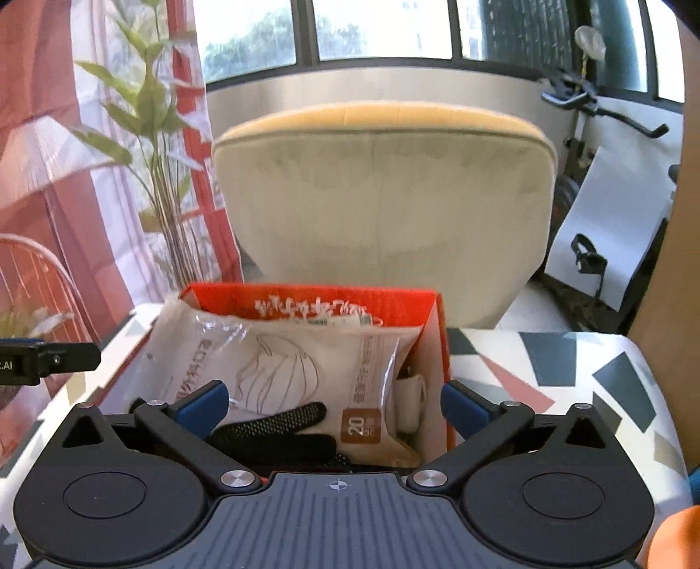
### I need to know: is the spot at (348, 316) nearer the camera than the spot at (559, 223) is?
yes

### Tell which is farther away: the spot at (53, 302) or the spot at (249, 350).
the spot at (53, 302)

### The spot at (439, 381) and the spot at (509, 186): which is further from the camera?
the spot at (509, 186)

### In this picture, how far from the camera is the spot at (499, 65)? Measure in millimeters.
about 1137 millimeters

